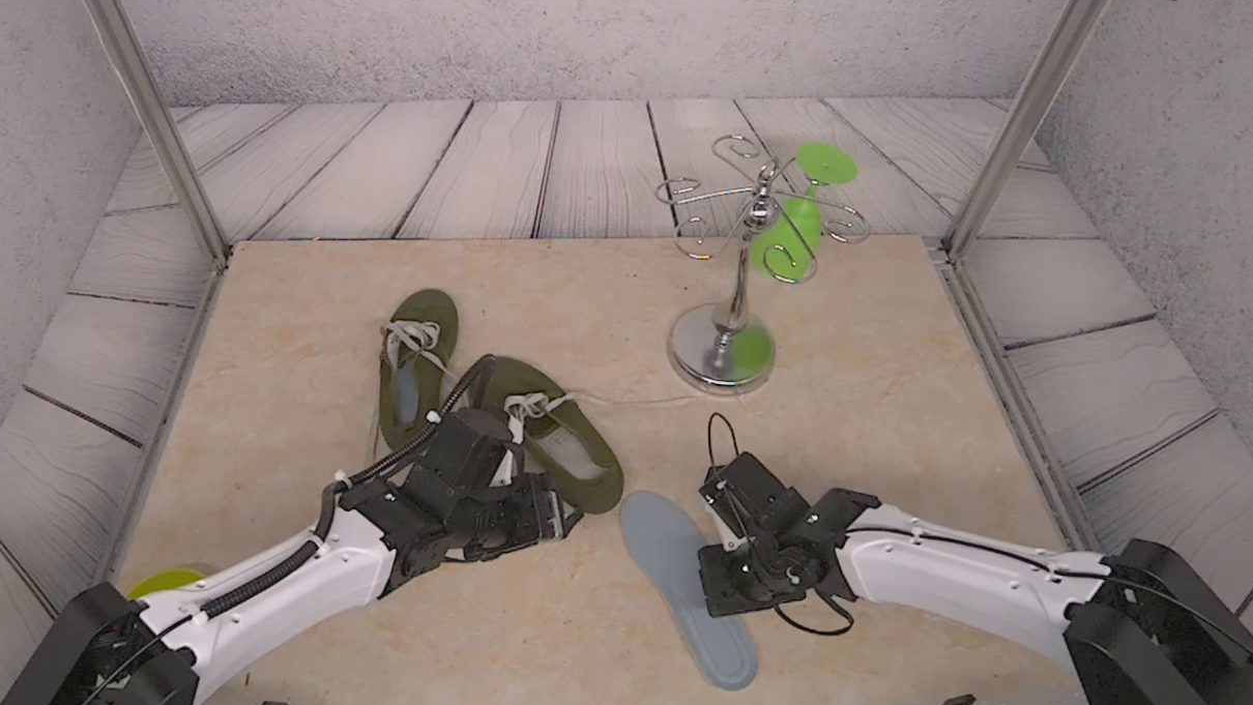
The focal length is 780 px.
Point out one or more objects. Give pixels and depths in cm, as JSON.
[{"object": "olive green shoe", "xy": [415, 344], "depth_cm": 102.4}, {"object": "olive green shoe near stand", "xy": [546, 420], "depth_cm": 95.3}, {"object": "grey insole left one", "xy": [665, 542], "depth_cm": 92.2}, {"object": "chrome metal stand", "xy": [729, 345], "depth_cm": 107.8}]
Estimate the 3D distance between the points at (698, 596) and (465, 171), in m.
0.668
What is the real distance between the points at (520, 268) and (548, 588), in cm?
50.8
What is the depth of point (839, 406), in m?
1.042
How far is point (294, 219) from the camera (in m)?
1.248
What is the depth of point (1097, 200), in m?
0.970
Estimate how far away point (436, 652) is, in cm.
84.4
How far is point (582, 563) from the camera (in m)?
0.907
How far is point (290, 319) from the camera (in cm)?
114.0
